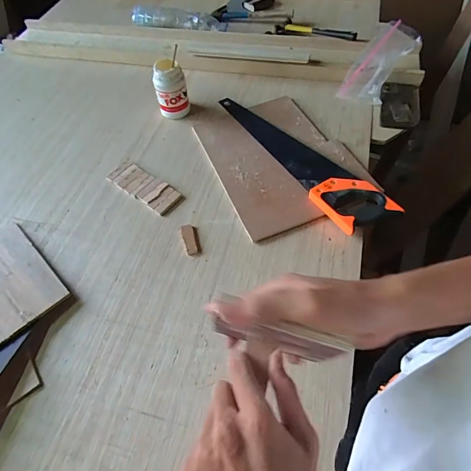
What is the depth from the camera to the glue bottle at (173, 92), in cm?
87.2
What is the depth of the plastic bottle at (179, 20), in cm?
112.4
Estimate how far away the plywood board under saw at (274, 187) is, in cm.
78.7
